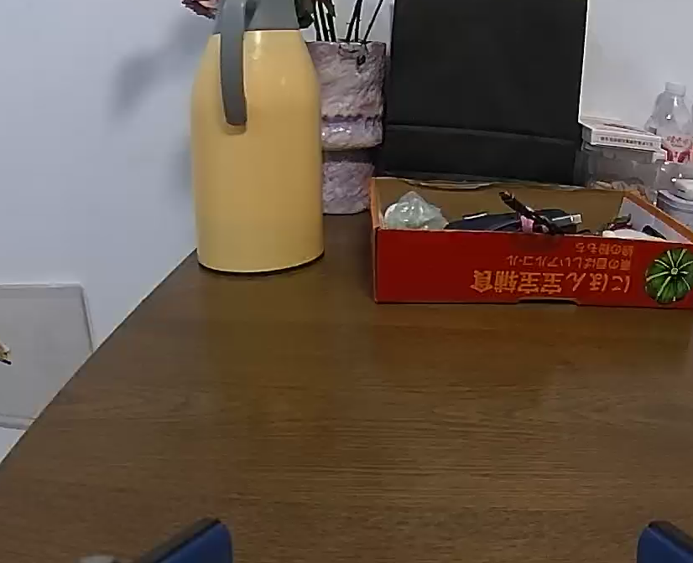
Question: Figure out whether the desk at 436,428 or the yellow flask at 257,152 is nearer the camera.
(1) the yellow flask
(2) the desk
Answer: (2)

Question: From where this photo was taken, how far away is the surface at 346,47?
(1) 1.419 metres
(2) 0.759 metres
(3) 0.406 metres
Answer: (2)

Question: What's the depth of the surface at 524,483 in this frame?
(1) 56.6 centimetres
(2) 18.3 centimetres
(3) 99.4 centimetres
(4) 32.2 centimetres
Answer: (4)

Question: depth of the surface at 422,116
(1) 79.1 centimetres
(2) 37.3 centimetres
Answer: (1)

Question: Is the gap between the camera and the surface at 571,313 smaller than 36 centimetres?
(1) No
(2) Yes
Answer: (1)

